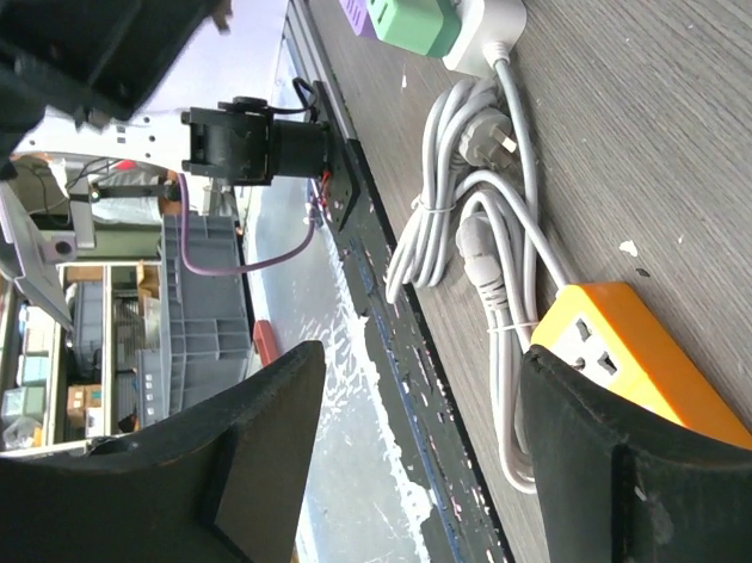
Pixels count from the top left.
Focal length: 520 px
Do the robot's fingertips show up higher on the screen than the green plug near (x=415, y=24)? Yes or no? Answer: No
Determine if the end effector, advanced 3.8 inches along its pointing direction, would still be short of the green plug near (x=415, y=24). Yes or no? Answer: Yes
